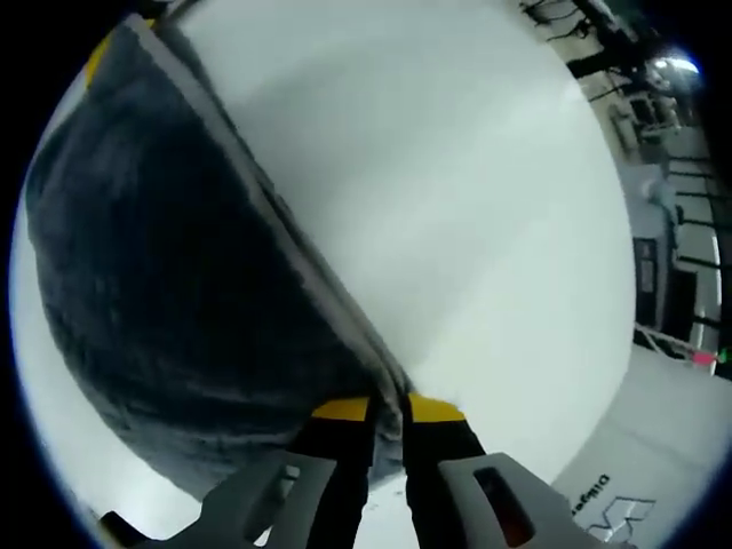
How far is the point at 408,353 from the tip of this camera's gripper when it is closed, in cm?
1.9

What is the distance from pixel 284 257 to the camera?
0.097 meters

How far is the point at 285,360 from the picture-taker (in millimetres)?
104

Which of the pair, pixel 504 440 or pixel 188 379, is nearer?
pixel 188 379

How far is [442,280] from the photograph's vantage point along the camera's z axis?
0.135 metres

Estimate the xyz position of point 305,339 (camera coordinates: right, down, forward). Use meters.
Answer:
(-0.033, 0.024, 0.105)

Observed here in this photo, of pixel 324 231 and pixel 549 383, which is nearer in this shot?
pixel 324 231

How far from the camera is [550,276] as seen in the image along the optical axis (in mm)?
170

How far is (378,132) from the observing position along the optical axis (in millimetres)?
110

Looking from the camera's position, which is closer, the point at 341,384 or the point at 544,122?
the point at 341,384

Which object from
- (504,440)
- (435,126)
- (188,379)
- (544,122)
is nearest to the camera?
(188,379)

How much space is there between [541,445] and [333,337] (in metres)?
0.364

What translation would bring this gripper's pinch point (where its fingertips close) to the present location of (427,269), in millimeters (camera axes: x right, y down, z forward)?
(15, -65, 3)

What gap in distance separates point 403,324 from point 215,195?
0.115 m

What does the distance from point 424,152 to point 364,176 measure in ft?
0.129

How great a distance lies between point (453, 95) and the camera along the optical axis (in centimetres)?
11.8

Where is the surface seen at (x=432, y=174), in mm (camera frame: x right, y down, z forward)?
(30, -63, 123)

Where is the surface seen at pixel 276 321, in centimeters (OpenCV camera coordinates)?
(-4.6, 1.6, 10.0)

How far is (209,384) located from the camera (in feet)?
0.315

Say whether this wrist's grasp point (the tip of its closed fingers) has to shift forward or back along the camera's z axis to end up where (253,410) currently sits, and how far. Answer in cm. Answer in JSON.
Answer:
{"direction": "back", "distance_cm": 2.4}

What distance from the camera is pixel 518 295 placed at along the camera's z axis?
0.520 ft

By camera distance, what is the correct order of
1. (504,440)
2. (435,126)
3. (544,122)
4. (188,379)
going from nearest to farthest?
(188,379) < (435,126) < (544,122) < (504,440)

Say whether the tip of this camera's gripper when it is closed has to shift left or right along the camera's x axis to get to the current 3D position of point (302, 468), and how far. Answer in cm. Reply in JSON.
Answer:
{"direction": "left", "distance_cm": 3.4}

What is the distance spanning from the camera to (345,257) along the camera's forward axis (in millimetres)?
113

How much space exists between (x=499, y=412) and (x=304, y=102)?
26.7 centimetres

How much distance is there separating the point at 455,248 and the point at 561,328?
15.9cm

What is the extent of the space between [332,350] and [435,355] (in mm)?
66
